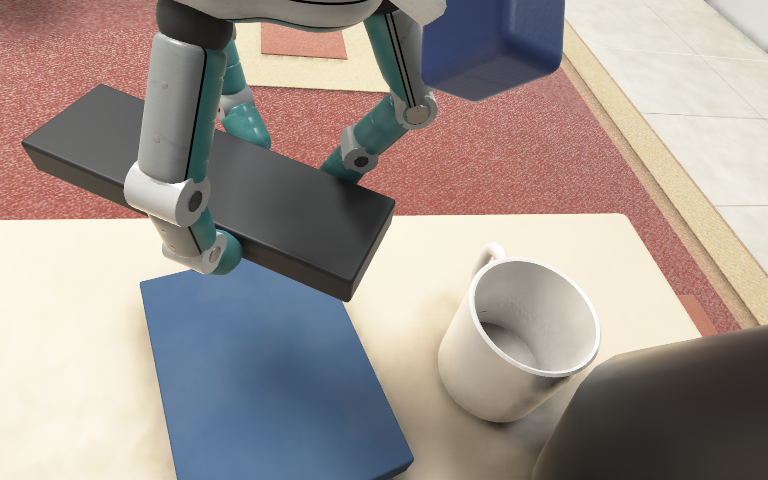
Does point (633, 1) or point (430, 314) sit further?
point (633, 1)

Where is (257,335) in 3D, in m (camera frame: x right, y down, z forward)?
(-0.099, 0.075, 0.375)

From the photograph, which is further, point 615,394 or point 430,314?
point 430,314

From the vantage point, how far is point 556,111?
5.719ft

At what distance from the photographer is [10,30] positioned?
1497 millimetres

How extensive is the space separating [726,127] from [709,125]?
0.261ft

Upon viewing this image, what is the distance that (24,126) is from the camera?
1252 mm

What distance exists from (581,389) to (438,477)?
0.438 feet

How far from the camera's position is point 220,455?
0.32m

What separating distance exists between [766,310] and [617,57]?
1.35 metres

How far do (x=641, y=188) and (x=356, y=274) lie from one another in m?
1.60

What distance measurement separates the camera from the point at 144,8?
1.71 meters

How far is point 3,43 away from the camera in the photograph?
1452mm

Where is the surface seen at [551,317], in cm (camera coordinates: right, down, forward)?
(14.1, 6.5, 40.1)

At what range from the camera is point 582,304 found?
0.37 m

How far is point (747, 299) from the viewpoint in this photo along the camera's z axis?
4.264 ft

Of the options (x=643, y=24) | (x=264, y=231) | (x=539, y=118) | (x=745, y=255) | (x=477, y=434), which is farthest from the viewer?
(x=643, y=24)

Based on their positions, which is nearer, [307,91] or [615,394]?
[615,394]

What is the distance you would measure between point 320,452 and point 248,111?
0.762 ft

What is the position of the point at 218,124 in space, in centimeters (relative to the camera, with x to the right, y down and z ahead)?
(-48.1, -33.6, 138.6)

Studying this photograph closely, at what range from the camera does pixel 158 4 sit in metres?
0.12

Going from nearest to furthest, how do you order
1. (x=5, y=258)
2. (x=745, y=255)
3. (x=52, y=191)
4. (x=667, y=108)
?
(x=5, y=258) → (x=52, y=191) → (x=745, y=255) → (x=667, y=108)

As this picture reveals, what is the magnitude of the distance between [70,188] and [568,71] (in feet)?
5.95
